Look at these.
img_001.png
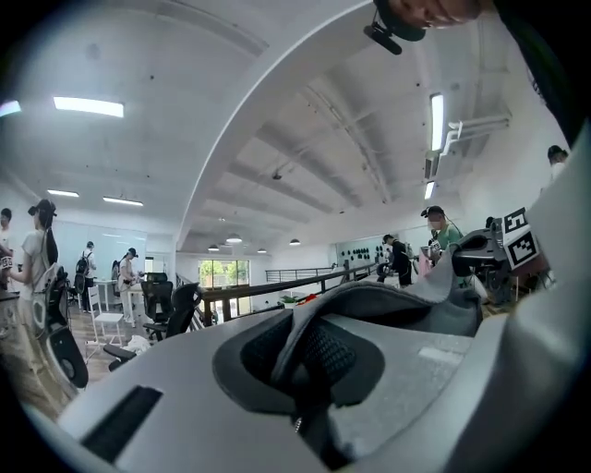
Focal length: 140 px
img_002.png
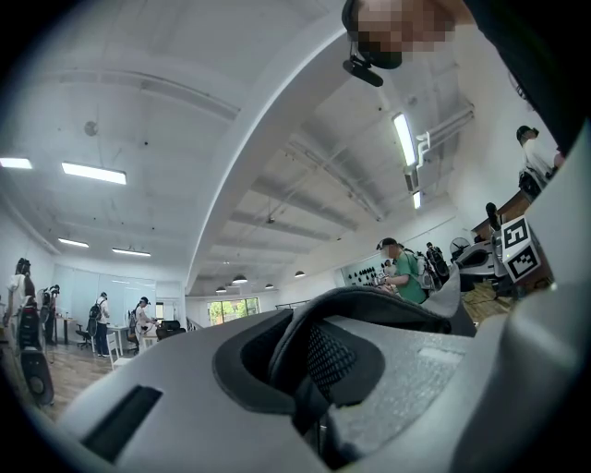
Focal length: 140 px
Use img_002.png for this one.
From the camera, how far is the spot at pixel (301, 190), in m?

3.33 meters.

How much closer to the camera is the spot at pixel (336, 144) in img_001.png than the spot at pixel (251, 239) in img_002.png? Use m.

2.58 meters.

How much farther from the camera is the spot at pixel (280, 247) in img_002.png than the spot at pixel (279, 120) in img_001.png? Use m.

4.07 meters.

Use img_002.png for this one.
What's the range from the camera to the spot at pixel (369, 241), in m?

5.40 meters.

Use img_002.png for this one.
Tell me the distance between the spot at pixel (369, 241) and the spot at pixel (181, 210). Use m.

6.54 meters.

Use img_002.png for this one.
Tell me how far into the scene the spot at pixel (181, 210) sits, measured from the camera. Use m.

2.91 meters.

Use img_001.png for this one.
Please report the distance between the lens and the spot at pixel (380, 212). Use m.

5.08 meters.

